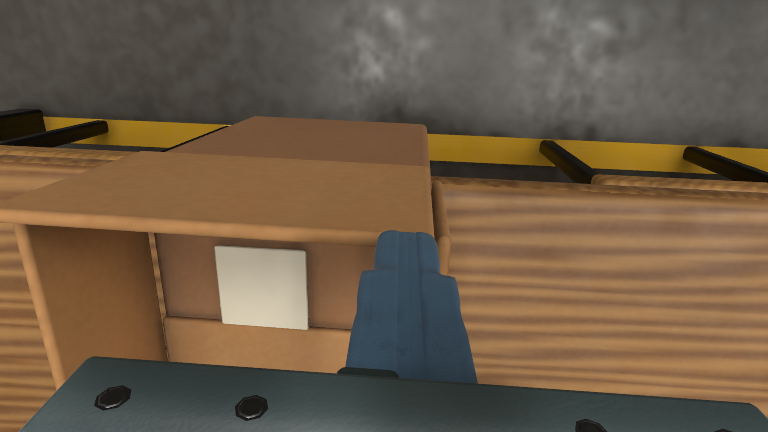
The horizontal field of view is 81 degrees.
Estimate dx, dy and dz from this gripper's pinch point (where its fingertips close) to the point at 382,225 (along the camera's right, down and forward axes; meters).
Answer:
(-0.008, -0.011, 0.010)

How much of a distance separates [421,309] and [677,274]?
488mm

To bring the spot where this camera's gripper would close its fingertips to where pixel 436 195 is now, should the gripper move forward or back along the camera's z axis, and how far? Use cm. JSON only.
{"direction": "forward", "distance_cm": 7.6}

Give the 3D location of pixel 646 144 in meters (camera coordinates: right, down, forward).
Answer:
(0.668, -0.182, 1.155)

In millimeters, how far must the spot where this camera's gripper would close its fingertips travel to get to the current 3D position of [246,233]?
59

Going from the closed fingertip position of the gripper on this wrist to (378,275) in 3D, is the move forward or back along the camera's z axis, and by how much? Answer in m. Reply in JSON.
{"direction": "back", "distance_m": 0.035}

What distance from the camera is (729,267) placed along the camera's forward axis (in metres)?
0.484

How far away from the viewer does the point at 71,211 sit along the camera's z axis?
0.574 ft

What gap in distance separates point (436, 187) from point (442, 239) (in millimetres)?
72

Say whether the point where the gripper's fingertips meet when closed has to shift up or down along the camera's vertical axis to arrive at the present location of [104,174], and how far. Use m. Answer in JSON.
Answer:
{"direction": "up", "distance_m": 0.035}

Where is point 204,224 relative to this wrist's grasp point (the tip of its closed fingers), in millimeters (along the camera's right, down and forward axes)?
(-75, -11, 7)

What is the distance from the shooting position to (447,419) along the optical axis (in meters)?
0.067

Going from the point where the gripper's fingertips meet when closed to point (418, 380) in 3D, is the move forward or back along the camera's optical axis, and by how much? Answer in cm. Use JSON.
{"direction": "back", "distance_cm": 8.8}

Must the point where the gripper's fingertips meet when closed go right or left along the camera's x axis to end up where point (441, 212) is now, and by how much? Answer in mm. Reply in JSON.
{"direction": "right", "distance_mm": 19}

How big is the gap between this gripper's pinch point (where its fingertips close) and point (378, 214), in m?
0.028

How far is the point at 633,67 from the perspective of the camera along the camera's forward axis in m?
1.103

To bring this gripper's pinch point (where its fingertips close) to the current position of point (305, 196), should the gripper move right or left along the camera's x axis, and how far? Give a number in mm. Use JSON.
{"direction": "left", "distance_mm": 43}

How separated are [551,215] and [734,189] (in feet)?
1.457

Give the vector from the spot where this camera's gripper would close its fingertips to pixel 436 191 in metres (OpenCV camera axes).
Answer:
(0.021, -0.028, 0.083)

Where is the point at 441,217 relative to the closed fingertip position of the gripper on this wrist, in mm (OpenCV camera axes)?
(19, -14, 44)
